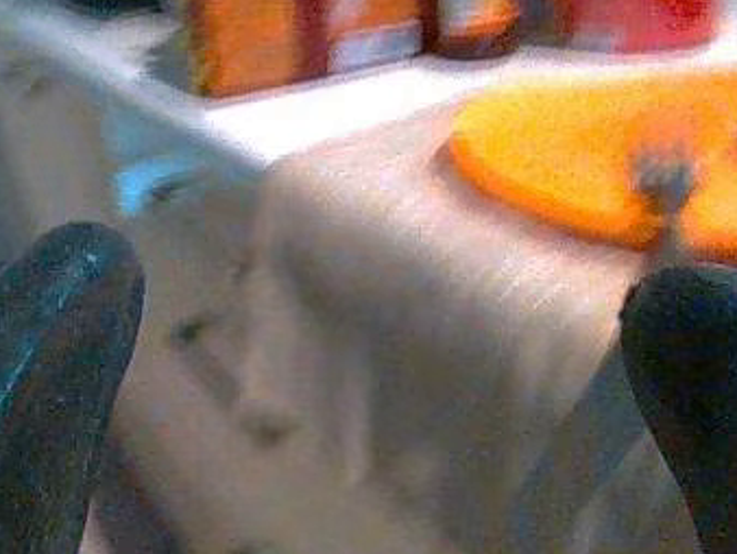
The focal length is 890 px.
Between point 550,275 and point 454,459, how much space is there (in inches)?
3.49

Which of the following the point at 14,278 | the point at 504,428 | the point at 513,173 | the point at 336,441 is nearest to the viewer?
the point at 14,278

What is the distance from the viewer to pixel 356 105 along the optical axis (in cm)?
59.0

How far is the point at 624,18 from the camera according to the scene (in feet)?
1.974

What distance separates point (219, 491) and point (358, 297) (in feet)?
1.623

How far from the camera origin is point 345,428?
0.444m

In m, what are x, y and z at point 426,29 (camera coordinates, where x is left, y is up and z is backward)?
(-0.043, 0.185, -0.656)

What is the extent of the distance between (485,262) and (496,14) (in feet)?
1.127

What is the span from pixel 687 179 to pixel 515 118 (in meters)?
0.113

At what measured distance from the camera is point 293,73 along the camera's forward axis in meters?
0.626

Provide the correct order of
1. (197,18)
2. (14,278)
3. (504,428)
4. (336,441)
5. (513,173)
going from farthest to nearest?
1. (197,18)
2. (336,441)
3. (513,173)
4. (504,428)
5. (14,278)

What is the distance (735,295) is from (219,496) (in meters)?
0.810

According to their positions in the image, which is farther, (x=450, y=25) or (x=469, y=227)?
(x=450, y=25)

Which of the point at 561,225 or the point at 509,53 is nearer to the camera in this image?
the point at 561,225

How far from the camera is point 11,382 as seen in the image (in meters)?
0.068

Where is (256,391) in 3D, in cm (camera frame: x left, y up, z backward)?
(6.4, -6.5, -50.6)

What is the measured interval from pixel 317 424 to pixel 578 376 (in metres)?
0.199

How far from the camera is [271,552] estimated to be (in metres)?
0.758

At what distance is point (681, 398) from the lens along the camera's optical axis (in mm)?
95

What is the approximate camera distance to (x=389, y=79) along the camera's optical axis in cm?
64.4

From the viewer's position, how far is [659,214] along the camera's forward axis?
0.330 meters

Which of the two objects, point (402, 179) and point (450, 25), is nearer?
point (402, 179)

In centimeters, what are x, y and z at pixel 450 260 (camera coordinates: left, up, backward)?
(-3.2, 0.7, -35.5)
